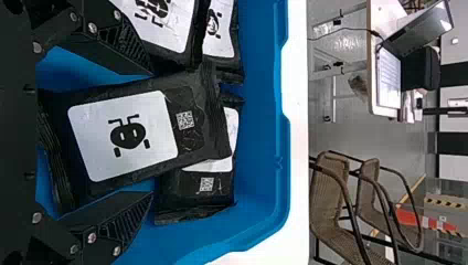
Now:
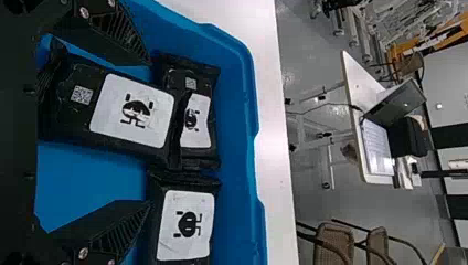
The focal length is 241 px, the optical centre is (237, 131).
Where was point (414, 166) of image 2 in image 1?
[419, 101]
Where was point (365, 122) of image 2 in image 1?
[382, 50]
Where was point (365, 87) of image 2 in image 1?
[387, 11]
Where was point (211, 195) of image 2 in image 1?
[235, 111]
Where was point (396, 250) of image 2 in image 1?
[384, 178]
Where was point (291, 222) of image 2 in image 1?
[305, 144]
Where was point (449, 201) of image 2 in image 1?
[439, 138]
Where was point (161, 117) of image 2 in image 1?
[181, 15]
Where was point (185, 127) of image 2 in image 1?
[207, 32]
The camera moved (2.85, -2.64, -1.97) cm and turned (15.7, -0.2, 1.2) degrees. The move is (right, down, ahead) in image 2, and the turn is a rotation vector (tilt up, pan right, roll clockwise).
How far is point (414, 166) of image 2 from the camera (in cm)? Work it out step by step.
In image 1: (419, 101)
Lens distortion: small
Corrected for the turn = (419, 101) rotated by (-15.7, 0.2, -1.2) degrees = (421, 164)
Disparity in x = 421 - 414 = 7 px, too small to triangulate
Estimated depth ≈ 162.4 cm
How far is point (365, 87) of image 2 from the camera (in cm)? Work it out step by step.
In image 1: (387, 11)
Lens distortion: small
Corrected for the turn = (387, 11) rotated by (-15.7, 0.2, -1.2) degrees = (373, 82)
Disparity in x = 373 - 365 = 8 px, too small to triangulate
Estimated depth ≈ 120.2 cm
